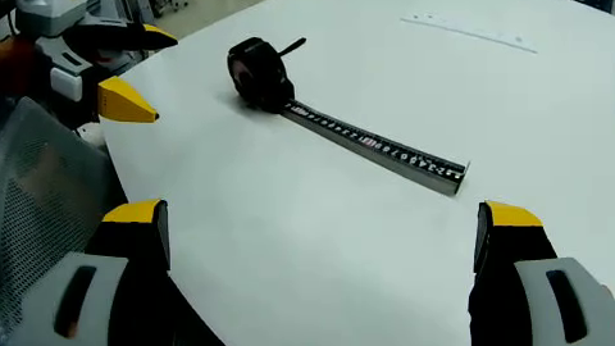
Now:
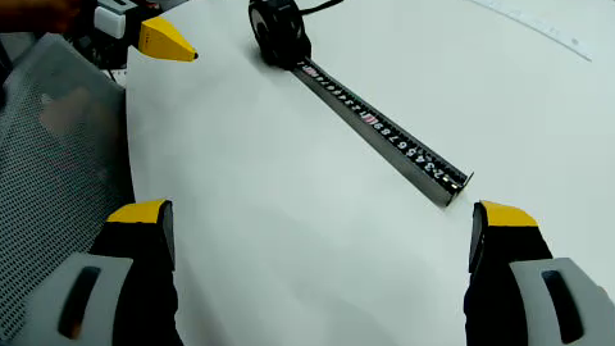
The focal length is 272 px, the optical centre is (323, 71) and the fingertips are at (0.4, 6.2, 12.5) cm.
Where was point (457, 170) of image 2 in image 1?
[455, 164]
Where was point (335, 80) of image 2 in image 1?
[325, 115]
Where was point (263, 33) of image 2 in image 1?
[246, 82]
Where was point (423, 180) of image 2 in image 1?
[429, 179]
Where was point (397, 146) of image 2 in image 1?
[400, 158]
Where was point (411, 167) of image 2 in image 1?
[416, 171]
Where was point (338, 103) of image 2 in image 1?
[335, 134]
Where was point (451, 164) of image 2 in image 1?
[449, 161]
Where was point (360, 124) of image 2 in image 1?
[361, 148]
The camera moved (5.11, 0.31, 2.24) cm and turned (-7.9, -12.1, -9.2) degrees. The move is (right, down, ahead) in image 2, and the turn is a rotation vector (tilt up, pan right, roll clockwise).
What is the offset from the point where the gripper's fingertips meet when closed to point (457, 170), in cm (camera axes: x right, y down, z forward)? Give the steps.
Same point in image 1: (455, 164)
Lens distortion: large, but it has little effect on this depth
With the camera's turn undone = (455, 164) rotated by (7.9, 12.1, 9.2) degrees = (511, 159)
Parallax in x = 511 − 457 = 54 px
Pixels from centre = 511 − 323 = 188 px
Depth = (focal length × move right − pixels from centre × move ahead) / parallax = (272 × 5.11 − 188 × 2.24) / 54 = (1389.92 − 421.12) / 54 = 968.8 / 54 = 17.9 cm
Right of the camera ≈ 10.2 cm
Down from the camera ≈ 7.5 cm
Offset = (right, down, depth) − fingertips = (10.2, 7.5, 17.9) − (0.4, 6.2, 12.5) = (9.8, 1.3, 5.4) cm
Between the fingers? no
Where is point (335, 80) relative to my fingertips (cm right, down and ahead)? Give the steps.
Same point in image 1: (325, 115)
Lens distortion: small
With the camera's turn undone = (325, 115) rotated by (7.9, 12.1, 9.2) degrees = (379, 82)
Parallax in x = 379 − 335 = 44 px
Pixels from centre = 379 − 323 = 56 px
Depth = (focal length × move right − pixels from centre × move ahead) / parallax = (272 × 5.11 − 56 × 2.24) / 44 = (1389.92 − 125.44) / 44 = 1264.48 / 44 = 28.7 cm
Right of the camera = (x − centre x) × depth / focal length = (335 − 323) × 28.7 / 272 = 1.3 cm
Down from the camera = (y − centre y) × depth / focal length = (80 − 71) × 28.7 / 272 = 0.9 cm
Offset = (right, down, depth) − fingertips = (1.3, 0.9, 28.7) − (0.4, 6.2, 12.5) = (0.9, -5.3, 16.2) cm
Between the fingers? no
